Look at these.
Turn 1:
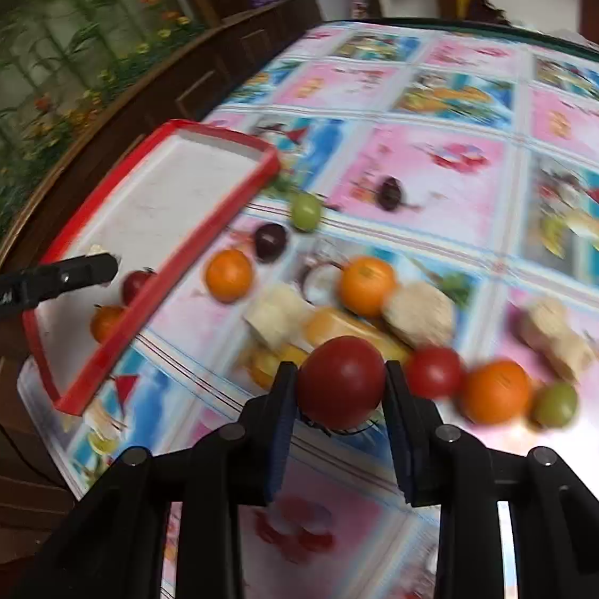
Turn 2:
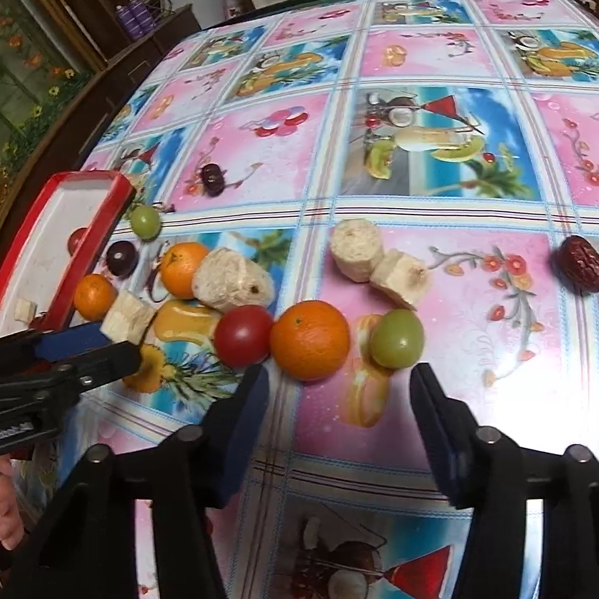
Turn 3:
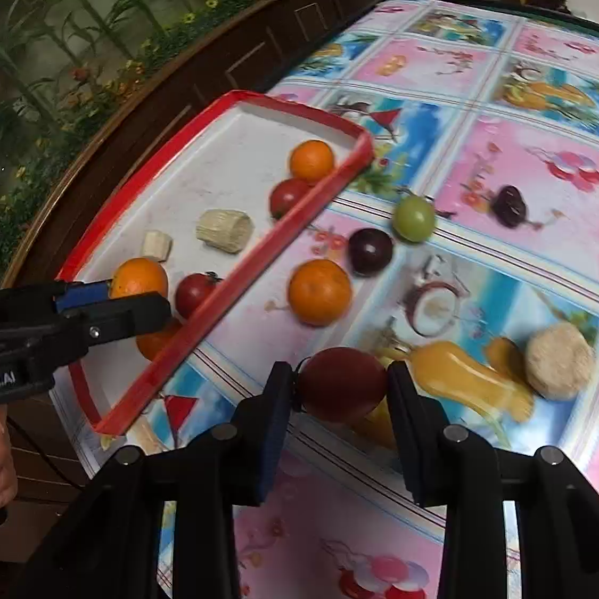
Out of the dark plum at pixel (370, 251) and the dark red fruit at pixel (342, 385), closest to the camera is the dark red fruit.
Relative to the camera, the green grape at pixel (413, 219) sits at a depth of 17.9 cm.
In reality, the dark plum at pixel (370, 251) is 2.7 cm wide.
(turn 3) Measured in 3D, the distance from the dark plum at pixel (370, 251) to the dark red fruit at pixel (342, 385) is 8.9 cm.
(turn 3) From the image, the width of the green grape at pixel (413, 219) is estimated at 2.6 cm.
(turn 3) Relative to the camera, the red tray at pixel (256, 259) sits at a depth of 19.7 cm.
